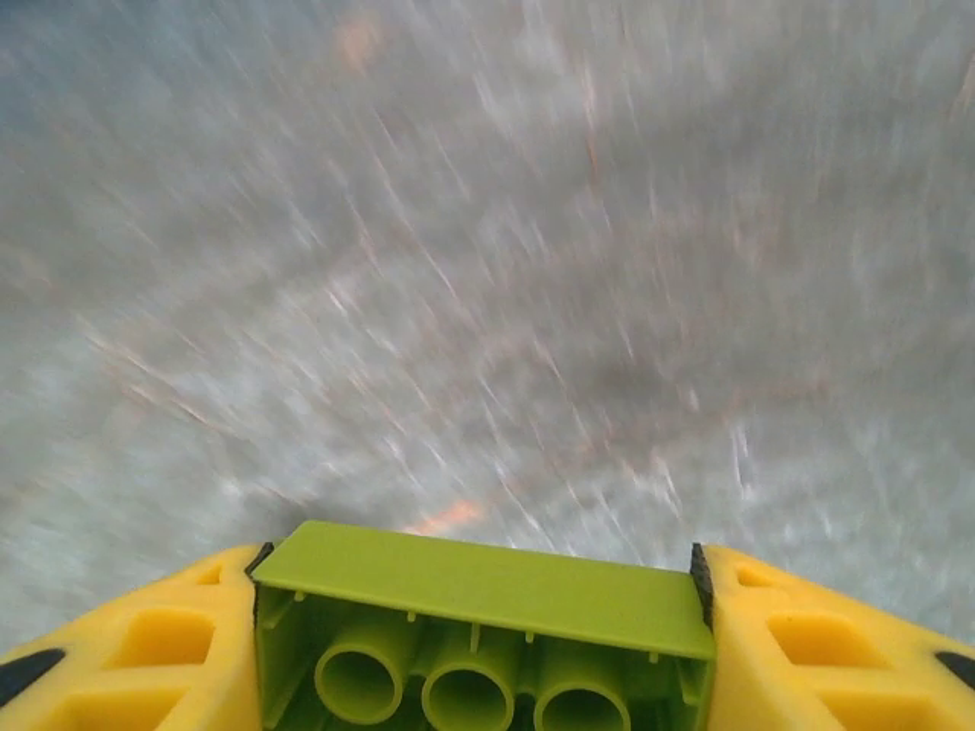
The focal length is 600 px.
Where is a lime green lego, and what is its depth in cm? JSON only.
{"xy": [390, 631], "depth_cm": 8.4}
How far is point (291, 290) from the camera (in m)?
0.21
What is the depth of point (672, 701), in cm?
7.6
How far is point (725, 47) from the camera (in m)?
0.18
